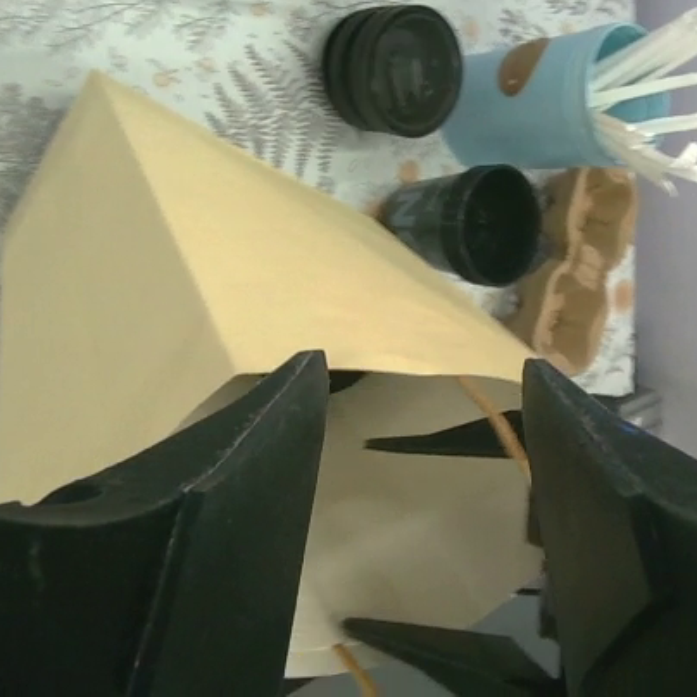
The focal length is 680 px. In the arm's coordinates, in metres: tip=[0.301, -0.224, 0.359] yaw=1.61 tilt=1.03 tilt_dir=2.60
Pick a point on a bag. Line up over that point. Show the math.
Bag: pixel (183, 283)
Spot straight below the gripper: (42, 285)
Error right in the image ~ -0.014 m, ignoring height (the point only appears right of the landing spot because of the viewpoint)
Error up in the image ~ 0.015 m
Image right, in the arm's axes = (cos(yaw), sin(yaw)) = (cos(1.61), sin(1.61)) = (-0.039, 0.999)
Image up, in the arm's axes = (-sin(yaw), cos(yaw)) = (-0.999, -0.039)
Move = error right * image right + error up * image up = -0.014 * (-0.039, 0.999) + 0.015 * (-0.999, -0.039) = (-0.014, -0.015) m
Target = tip + move = (0.301, -0.224) + (-0.014, -0.015) = (0.287, -0.239) m
Length of the move = sqrt((-0.014)**2 + (-0.015)**2) = 0.021 m
Lined up to begin with (within 0.02 m)? 0.021 >= 0.02, so no
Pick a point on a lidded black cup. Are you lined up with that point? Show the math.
Lidded black cup: pixel (392, 68)
Spot straight below the gripper: (42, 285)
Error right in the image ~ 0.209 m
Error up in the image ~ 0.147 m
Image right, in the arm's axes = (cos(yaw), sin(yaw)) = (cos(1.61), sin(1.61)) = (-0.039, 0.999)
Image up, in the arm's axes = (-sin(yaw), cos(yaw)) = (-0.999, -0.039)
Move = error right * image right + error up * image up = 0.209 * (-0.039, 0.999) + 0.147 * (-0.999, -0.039) = (-0.155, 0.203) m
Target = tip + move = (0.301, -0.224) + (-0.155, 0.203) = (0.146, -0.021) m
Length of the move = sqrt((-0.155)**2 + 0.203**2) = 0.255 m
Lined up (within 0.02 m)? 0.255 >= 0.02, so no
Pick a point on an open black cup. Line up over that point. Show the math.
Open black cup: pixel (480, 223)
Spot straight below the gripper: (42, 285)
Error right in the image ~ 0.284 m
Error up in the image ~ 0.039 m
Image right, in the arm's axes = (cos(yaw), sin(yaw)) = (cos(1.61), sin(1.61)) = (-0.039, 0.999)
Image up, in the arm's axes = (-sin(yaw), cos(yaw)) = (-0.999, -0.039)
Move = error right * image right + error up * image up = 0.284 * (-0.039, 0.999) + 0.039 * (-0.999, -0.039) = (-0.050, 0.282) m
Target = tip + move = (0.301, -0.224) + (-0.050, 0.282) = (0.251, 0.058) m
Length of the move = sqrt((-0.050)**2 + 0.282**2) = 0.286 m
Lined up to begin with (within 0.02 m)? 0.286 >= 0.02, so no
